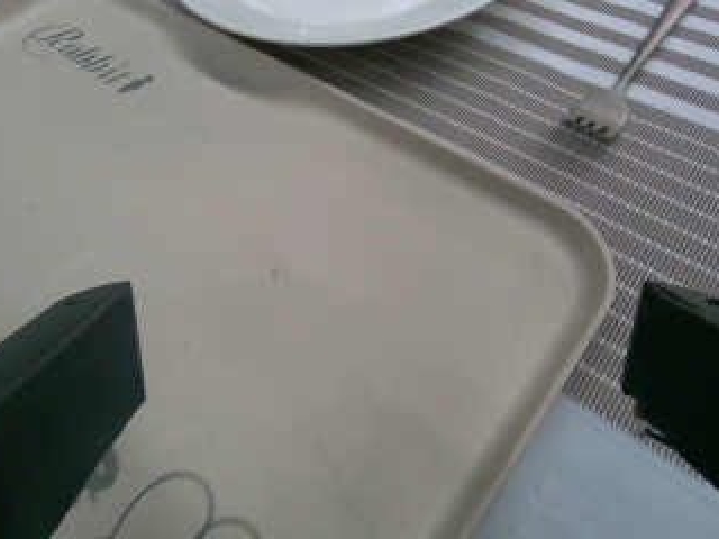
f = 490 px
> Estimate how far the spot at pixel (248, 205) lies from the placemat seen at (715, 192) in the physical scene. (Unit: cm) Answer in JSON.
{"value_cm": 19.9}
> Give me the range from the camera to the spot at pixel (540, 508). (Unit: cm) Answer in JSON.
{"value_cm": 15.4}
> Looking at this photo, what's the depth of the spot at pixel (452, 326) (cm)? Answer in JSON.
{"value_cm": 18.2}
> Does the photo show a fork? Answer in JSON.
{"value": true}
